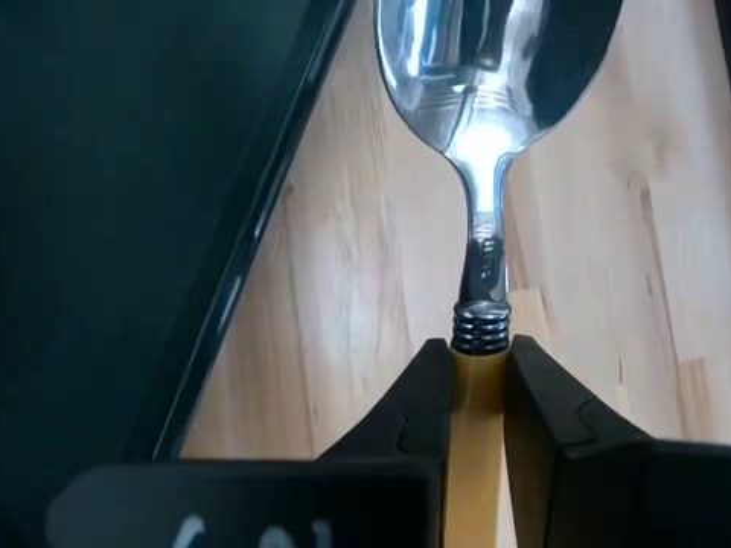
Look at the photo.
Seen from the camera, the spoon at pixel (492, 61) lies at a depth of 8.1cm.
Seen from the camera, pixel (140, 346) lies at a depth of 21.9cm.
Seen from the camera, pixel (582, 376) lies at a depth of 27.7cm.
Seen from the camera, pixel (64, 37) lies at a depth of 23.1cm.
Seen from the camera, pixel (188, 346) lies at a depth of 22.3cm.
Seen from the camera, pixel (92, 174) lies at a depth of 22.5cm.
